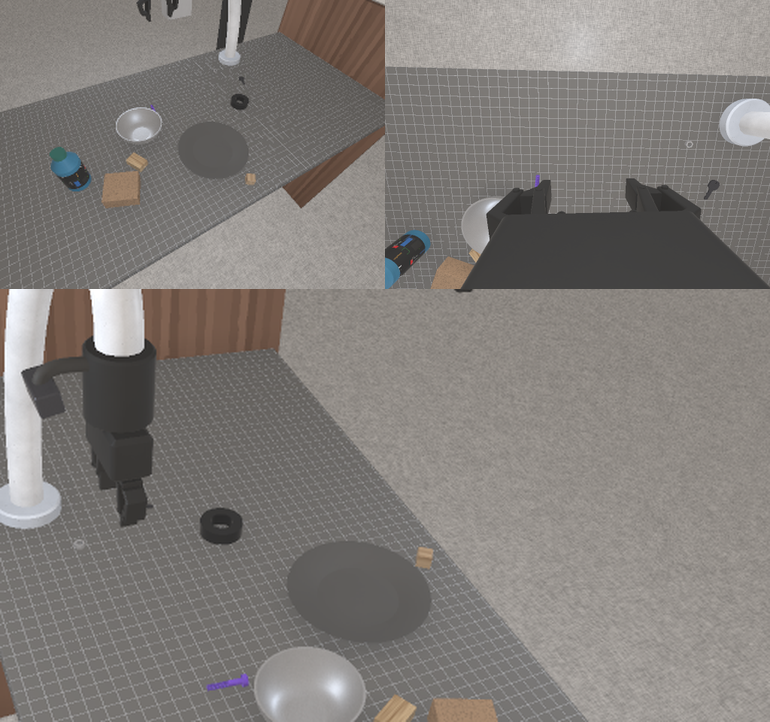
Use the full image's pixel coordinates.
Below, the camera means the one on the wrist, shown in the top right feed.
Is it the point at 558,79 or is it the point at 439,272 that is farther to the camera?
the point at 439,272

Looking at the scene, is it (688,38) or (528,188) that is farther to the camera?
(688,38)

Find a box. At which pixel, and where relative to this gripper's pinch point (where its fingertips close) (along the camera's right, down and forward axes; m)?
(451, 274), offset (-0.275, 0.239, 0.256)

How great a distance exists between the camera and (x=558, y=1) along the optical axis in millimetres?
1110

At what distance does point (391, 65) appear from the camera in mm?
1178

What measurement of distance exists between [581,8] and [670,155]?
1100 mm

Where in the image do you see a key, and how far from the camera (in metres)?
(711,188), 0.406 metres

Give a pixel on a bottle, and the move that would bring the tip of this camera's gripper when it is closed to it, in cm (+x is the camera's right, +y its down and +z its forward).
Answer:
(404, 254), offset (-34.4, 17.8, 22.1)

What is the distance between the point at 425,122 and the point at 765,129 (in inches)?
23.69

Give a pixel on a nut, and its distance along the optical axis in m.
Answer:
(690, 144), 0.386 m

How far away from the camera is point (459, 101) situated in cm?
36.9

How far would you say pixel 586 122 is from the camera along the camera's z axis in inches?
14.91

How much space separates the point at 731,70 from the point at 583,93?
4.289ft

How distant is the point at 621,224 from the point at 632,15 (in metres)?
1.348

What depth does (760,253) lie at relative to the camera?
0.444 m

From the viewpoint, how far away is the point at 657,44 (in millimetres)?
1162

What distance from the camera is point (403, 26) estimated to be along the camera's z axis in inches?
44.60

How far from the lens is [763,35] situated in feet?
3.790

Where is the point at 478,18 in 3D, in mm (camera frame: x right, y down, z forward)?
(-577, -735, 1126)

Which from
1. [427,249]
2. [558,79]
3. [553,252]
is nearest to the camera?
[553,252]

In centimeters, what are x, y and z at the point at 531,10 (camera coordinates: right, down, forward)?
(-26.4, -77.4, 112.0)
